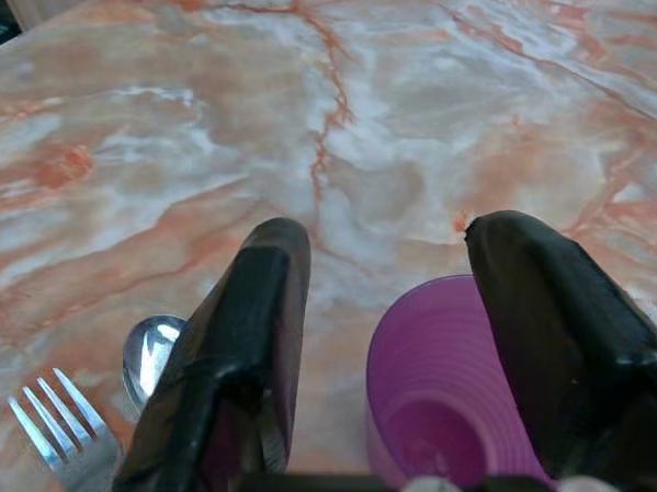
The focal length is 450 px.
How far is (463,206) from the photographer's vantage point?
0.933 feet

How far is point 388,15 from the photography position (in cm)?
47.2

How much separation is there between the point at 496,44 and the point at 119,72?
0.358 meters

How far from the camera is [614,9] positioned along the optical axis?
522mm

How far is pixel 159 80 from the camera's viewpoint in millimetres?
365

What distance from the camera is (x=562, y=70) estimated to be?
0.412 meters

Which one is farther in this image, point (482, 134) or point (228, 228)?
point (482, 134)

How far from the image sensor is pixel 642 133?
351mm

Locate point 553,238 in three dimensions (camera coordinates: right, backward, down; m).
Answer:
(0.039, -0.077, -0.001)

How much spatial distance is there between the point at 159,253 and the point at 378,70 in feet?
0.847

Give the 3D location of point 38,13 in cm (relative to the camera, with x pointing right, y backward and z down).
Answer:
(-68.4, -104.4, -54.9)

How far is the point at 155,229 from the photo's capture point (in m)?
0.260

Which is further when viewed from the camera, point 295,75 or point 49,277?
point 295,75

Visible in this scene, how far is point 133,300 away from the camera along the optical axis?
0.229 m

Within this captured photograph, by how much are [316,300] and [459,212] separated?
114 millimetres

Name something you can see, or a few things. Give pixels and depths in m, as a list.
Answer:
- purple cup [443, 392]: 0.183 m

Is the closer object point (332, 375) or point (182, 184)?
point (332, 375)

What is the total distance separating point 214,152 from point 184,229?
7.2cm
